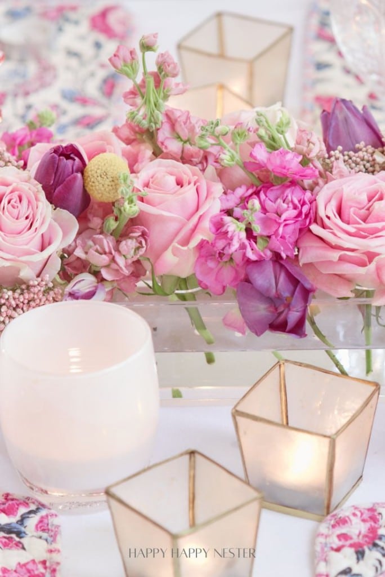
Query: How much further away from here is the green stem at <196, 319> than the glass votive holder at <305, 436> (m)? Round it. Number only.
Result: 0.12
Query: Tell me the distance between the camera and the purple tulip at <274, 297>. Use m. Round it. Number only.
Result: 0.69
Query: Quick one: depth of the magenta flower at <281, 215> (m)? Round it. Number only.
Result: 0.68
